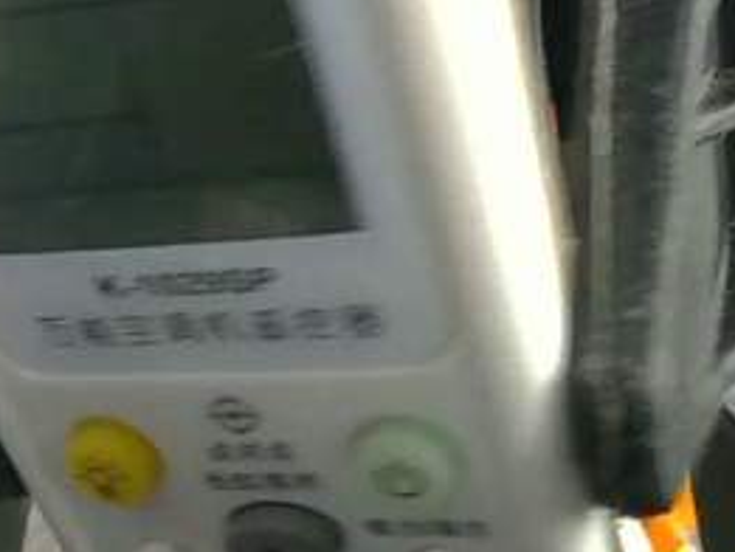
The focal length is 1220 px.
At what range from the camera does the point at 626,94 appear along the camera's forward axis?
98mm

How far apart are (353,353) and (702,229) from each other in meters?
0.037

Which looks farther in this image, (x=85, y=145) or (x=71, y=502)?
(x=71, y=502)

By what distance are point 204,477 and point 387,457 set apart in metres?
0.016

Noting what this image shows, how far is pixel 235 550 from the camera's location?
9.9 centimetres

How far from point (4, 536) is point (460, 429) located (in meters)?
0.064

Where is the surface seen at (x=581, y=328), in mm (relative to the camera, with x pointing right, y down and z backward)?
(16, 4, -89)

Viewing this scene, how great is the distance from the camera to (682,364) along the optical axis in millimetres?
93

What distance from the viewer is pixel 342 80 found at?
0.075 meters

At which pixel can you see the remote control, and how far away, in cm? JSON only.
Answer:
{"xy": [167, 299], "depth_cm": 8.8}

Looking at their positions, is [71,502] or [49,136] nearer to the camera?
[49,136]

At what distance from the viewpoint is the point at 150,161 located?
82mm

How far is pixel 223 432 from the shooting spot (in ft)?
0.309

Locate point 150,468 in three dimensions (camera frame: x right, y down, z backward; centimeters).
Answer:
(-1.7, 1.5, -9.8)

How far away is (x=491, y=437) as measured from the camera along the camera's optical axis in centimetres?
8.8

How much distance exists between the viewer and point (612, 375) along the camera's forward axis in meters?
0.087
